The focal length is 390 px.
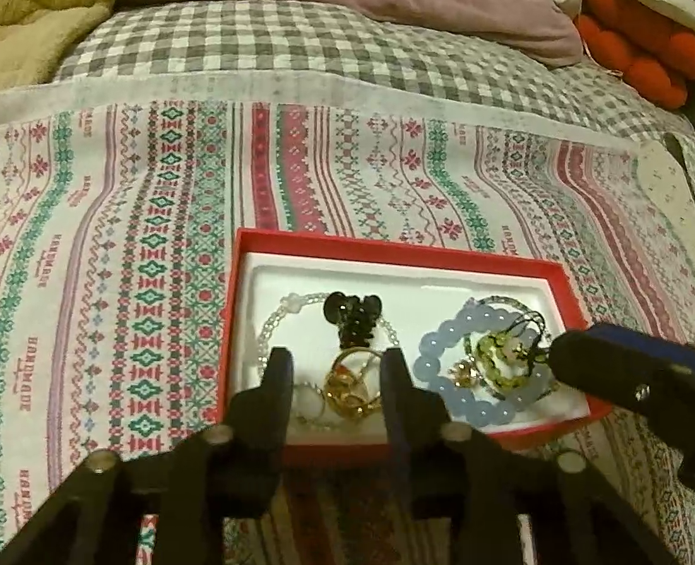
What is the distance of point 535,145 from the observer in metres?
0.341

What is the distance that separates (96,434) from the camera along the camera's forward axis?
140mm

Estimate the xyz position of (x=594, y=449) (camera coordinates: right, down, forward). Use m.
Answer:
(0.155, 0.106, 0.191)

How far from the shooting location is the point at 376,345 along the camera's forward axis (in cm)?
17.0

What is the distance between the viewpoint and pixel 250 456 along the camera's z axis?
0.249 ft

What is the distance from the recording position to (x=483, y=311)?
18.9cm

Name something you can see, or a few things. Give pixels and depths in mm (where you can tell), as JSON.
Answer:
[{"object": "clear bead bracelet", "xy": [281, 312]}, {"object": "red box", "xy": [433, 252], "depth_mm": 185}, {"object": "green beads", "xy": [496, 356], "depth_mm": 173}]

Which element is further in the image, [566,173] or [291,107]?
[566,173]

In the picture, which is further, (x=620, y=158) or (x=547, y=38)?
(x=547, y=38)

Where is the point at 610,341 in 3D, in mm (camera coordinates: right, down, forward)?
(84, 20, 102)

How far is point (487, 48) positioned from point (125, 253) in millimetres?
534

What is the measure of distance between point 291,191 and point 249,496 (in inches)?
9.00

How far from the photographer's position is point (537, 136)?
336 mm

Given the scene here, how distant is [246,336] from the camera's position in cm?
15.3

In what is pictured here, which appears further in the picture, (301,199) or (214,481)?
(301,199)

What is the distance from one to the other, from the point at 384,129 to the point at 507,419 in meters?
0.235

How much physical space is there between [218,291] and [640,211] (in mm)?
443

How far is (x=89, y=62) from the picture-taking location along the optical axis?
0.816ft
